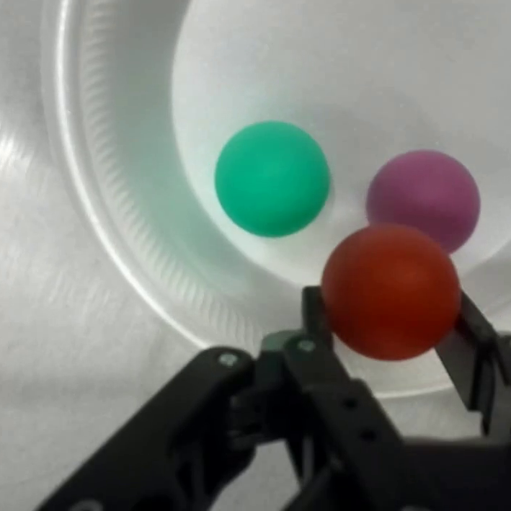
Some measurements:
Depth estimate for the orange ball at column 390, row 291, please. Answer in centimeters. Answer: about 13.6 cm
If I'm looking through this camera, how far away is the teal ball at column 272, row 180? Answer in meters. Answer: about 0.172 m
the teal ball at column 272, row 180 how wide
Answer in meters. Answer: about 0.039 m
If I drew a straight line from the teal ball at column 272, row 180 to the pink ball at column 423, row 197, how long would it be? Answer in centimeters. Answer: about 4.9 cm
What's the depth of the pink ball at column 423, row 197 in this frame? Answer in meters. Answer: about 0.170 m
